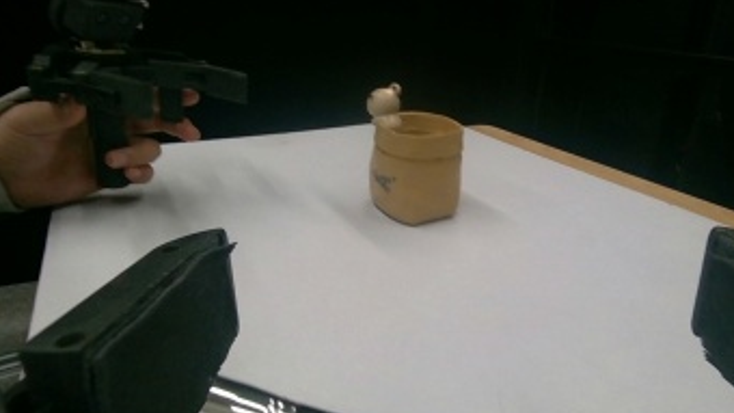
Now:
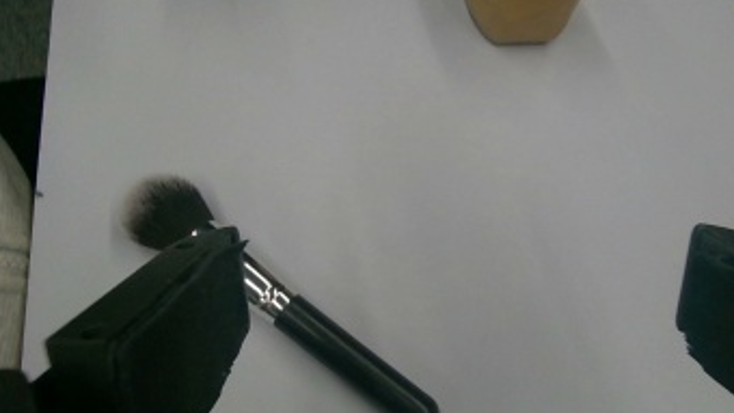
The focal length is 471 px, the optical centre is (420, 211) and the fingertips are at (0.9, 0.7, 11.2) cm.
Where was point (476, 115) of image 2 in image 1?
[418, 266]
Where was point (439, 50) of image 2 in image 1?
[371, 238]
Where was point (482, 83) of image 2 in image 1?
[414, 247]
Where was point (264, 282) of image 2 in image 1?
[265, 398]
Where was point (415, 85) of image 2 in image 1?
[360, 260]
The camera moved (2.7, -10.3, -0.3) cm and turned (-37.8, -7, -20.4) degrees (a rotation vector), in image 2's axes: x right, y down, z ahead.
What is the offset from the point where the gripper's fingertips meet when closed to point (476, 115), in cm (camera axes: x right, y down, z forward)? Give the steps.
Match in image 1: (418, 266)
Lens distortion: small
Corrected for the turn = (418, 266) rotated by (37.8, 7, 20.4) degrees = (522, -60)
Disparity in y = -60 - 115 = -175 px
Pixels from centre = -60 - 211 = -271 px
Depth = (focal length * move down - pixels from centre * move ahead) / disparity = (471 * (-10.3) - (-271) * (-0.3)) / (-175) = (-4851.3 - 81.3) / (-175) = -4932.6 / (-175) = 28.2 cm
Right of the camera = (x - centre x) * depth / focal length = (476 - 420) * 28.2 / 471 = 3.4 cm
Down from the camera = (y - centre y) * depth / focal length = (115 - 211) * 28.2 / 471 = -5.7 cm
Offset = (right, down, depth) - fingertips = (3.4, -5.7, 28.2) - (0.9, 0.7, 11.2) = (2.5, -6.4, 17.0) cm
Is that point where the fingertips would close? no
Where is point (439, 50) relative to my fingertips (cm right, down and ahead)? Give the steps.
Match in image 1: (371, 238)
Lens distortion: small
Corrected for the turn = (371, 238) rotated by (37.8, 7, 20.4) degrees = (483, -118)
Disparity in y = -118 - 50 = -168 px
Pixels from centre = -118 - 211 = -329 px
Depth = (focal length * move down - pixels from centre * move ahead) / disparity = (471 * (-10.3) - (-329) * (-0.3)) / (-168) = (-4851.3 - 98.7) / (-168) = -4950 / (-168) = 29.5 cm
Right of the camera = (x - centre x) * depth / focal length = (439 - 420) * 29.5 / 471 = 1.2 cm
Down from the camera = (y - centre y) * depth / focal length = (50 - 211) * 29.5 / 471 = -10.1 cm
Offset = (right, down, depth) - fingertips = (1.2, -10.1, 29.5) - (0.9, 0.7, 11.2) = (0.3, -10.8, 18.3) cm
Is that point where the fingertips would close? no
